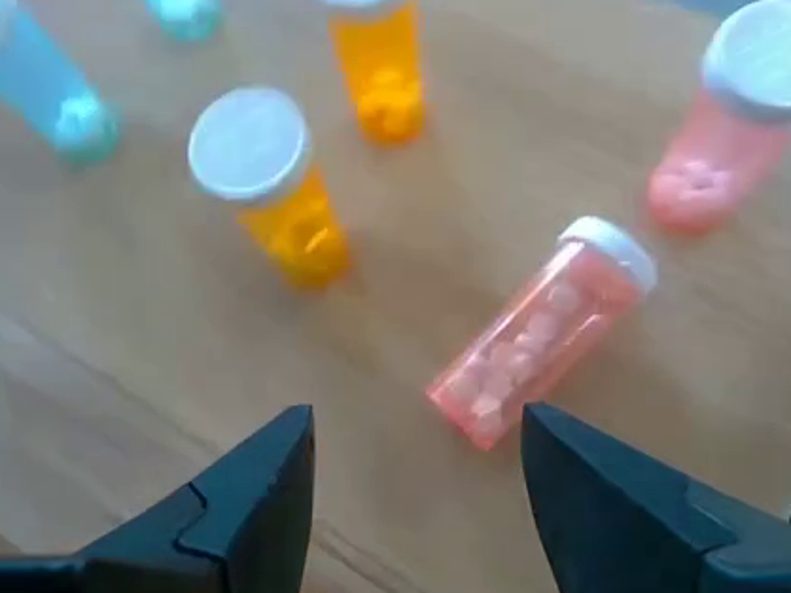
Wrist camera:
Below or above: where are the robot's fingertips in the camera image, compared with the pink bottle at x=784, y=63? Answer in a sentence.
In the camera image, the robot's fingertips are below the pink bottle at x=784, y=63.
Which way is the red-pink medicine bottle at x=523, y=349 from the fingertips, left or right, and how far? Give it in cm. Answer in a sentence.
The off-center distance of the red-pink medicine bottle at x=523, y=349 from the gripper centerline is 3.0 centimeters right.
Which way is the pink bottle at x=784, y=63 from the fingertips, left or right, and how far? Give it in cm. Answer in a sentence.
The off-center distance of the pink bottle at x=784, y=63 from the gripper centerline is 7.1 centimeters right.
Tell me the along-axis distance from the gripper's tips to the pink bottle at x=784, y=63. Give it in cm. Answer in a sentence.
The approach depth from the fingertips to the pink bottle at x=784, y=63 is about 3.4 centimeters.
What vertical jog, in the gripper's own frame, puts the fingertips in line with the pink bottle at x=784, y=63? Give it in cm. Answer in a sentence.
The TCP, moving up or down in the end effector's frame to center on the pink bottle at x=784, y=63, needs to go 6.1 centimeters up.
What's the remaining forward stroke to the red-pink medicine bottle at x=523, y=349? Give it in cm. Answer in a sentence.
The along-axis distance from the fingertips to the red-pink medicine bottle at x=523, y=349 works out to 5.5 centimeters.
